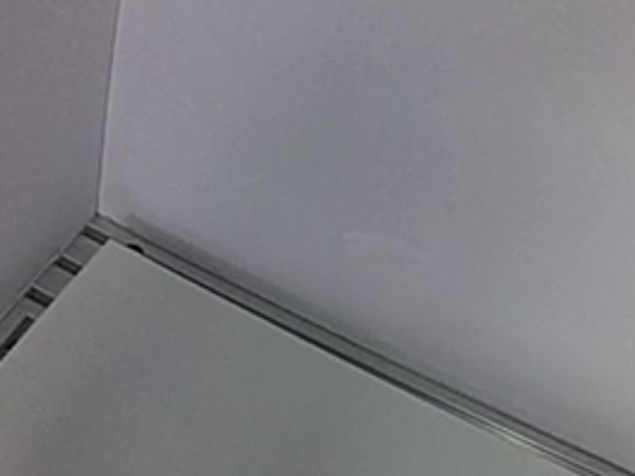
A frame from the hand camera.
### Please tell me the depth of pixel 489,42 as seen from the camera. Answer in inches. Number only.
13.4

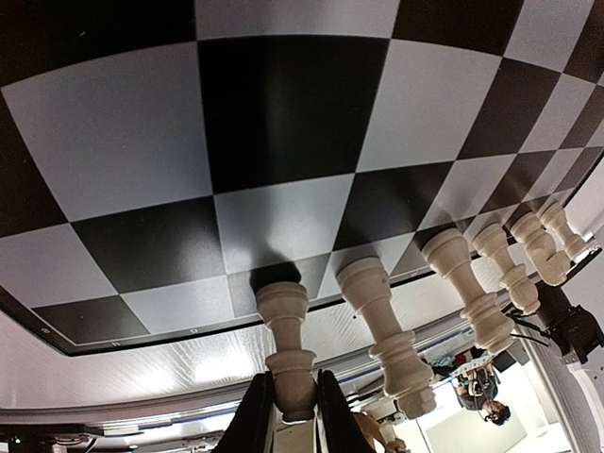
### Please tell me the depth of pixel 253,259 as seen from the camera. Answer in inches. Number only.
3.4

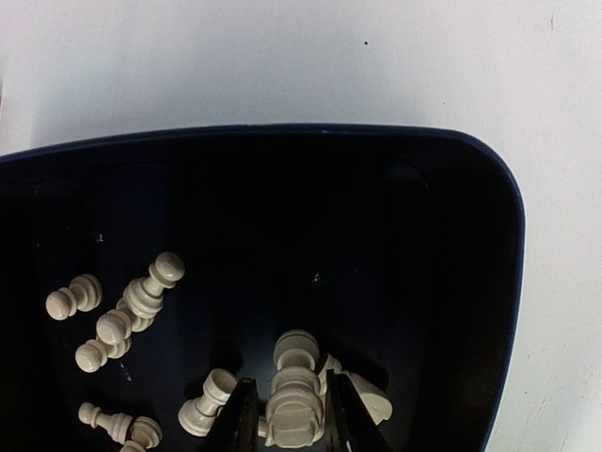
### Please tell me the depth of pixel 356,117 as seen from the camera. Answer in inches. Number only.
4.6

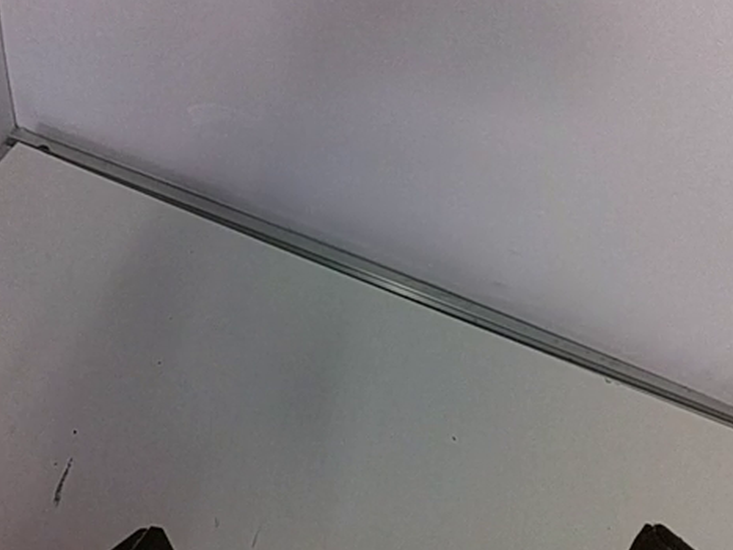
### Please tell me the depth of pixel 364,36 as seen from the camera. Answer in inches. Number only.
9.9

